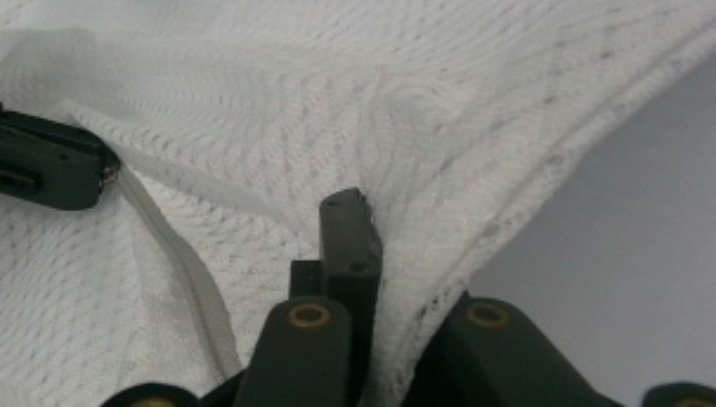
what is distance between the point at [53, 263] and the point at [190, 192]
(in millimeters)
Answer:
Roughly 72 mm
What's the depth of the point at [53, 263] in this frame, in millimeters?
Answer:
Roughly 200 mm
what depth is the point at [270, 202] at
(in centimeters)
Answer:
Roughly 16.3 cm
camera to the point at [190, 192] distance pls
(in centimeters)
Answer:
Roughly 18.1 cm
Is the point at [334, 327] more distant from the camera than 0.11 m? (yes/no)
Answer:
No
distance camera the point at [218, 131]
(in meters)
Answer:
Roughly 0.181 m
